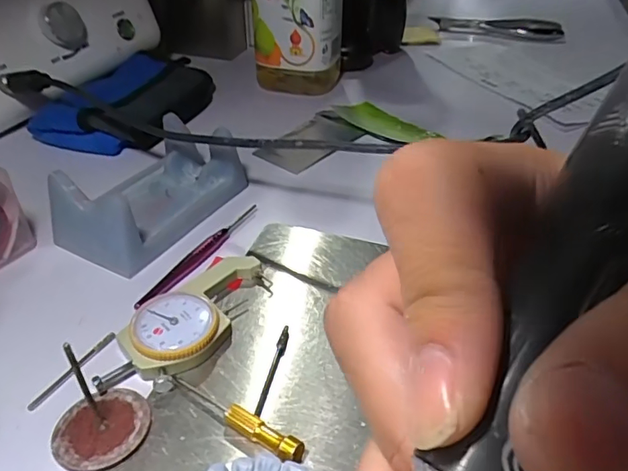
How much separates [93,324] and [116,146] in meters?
0.171

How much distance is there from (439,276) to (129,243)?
0.207 m

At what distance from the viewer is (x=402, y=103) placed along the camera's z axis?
1.486ft

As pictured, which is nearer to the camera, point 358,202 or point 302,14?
point 358,202

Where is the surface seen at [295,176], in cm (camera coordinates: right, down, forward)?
(-1.3, -4.1, 35.1)

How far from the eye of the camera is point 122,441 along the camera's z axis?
0.189m

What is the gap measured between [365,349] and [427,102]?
39.3 centimetres

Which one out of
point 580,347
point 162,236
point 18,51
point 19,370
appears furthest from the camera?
point 18,51

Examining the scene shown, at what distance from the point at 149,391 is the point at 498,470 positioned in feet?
0.534

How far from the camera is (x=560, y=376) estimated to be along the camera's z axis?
0.242 feet

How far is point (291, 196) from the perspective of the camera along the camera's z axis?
0.332m

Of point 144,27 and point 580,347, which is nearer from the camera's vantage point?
point 580,347

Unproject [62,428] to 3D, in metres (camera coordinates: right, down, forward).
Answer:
(-0.096, 0.074, 0.194)

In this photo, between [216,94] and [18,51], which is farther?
[216,94]

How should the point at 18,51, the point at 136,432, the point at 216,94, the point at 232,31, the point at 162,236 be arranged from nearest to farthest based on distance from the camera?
the point at 136,432 < the point at 162,236 < the point at 18,51 < the point at 216,94 < the point at 232,31

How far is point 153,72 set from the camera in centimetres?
45.8

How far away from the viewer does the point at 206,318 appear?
0.226 meters

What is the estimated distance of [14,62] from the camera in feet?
1.317

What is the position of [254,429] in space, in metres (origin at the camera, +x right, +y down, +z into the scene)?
(-0.022, 0.072, 0.187)

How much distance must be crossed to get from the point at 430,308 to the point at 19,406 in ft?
0.619

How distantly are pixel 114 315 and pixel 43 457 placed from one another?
7.2 cm

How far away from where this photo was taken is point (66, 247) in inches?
11.12

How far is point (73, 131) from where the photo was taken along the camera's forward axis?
1.198 feet
